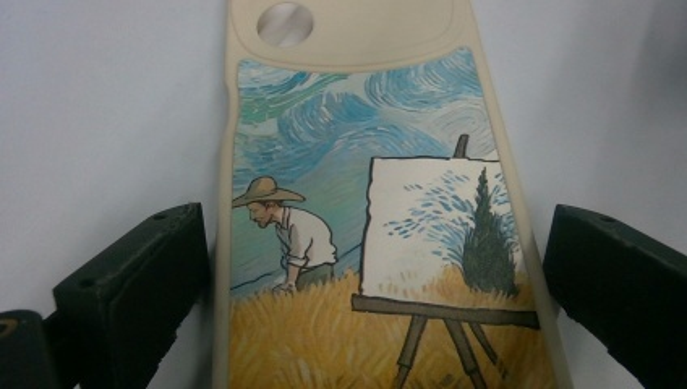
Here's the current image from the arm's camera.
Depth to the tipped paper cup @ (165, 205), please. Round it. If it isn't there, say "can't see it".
can't see it
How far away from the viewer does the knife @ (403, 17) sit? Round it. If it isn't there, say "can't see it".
can't see it
